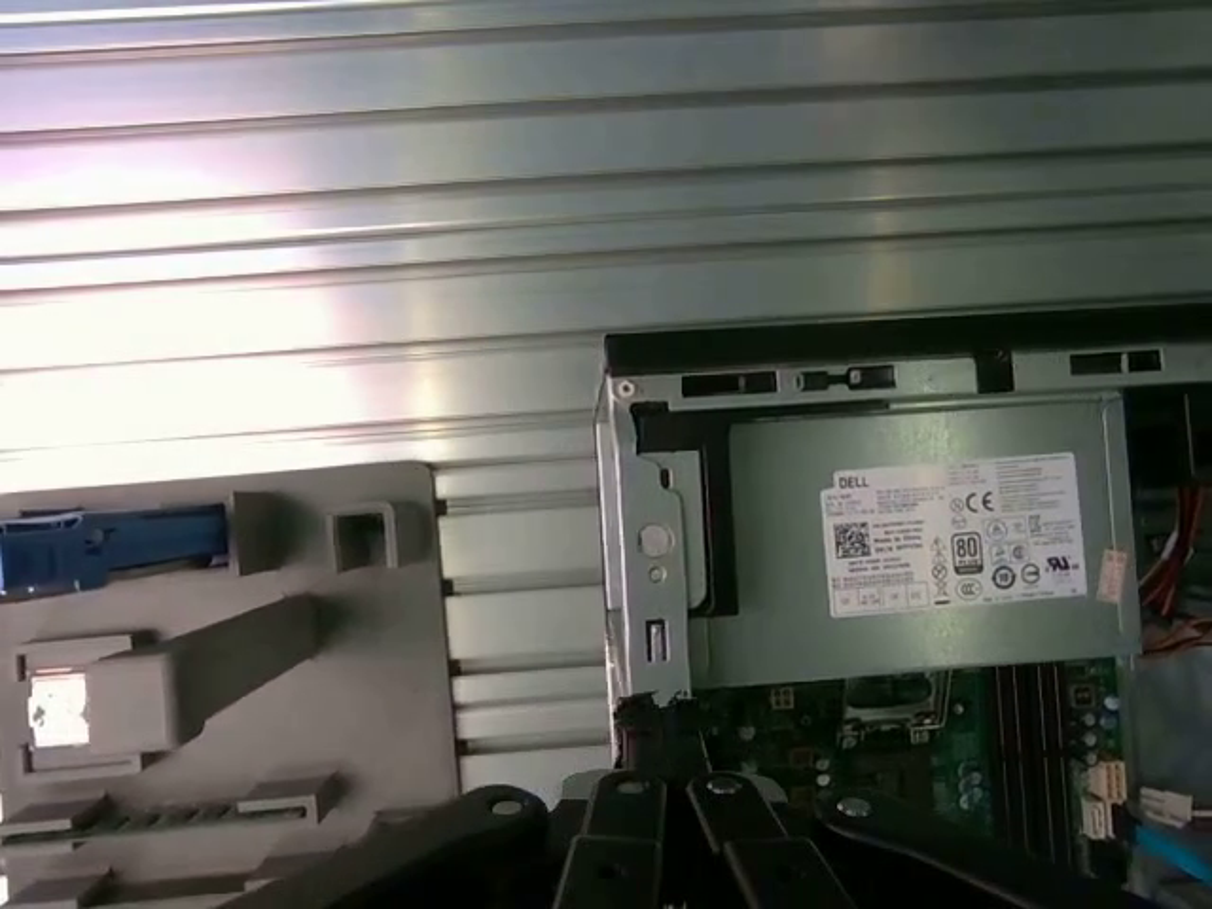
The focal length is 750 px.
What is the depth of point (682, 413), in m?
0.206
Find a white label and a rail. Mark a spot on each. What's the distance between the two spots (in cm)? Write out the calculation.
White label: pixel (955, 542), depth ≈ 21.8 cm
Rail: pixel (105, 546), depth ≈ 24.5 cm
Difference in the image plane ≈ 26.8 cm
Depth difference = 24.5 - 21.8 = 2.7 cm
Total distance = sqrt(difference in the image plane^2 + depth difference^2) = sqrt(26.8^2 + 2.7^2) = 26.9 cm
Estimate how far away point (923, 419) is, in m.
0.218
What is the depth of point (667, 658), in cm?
20.0
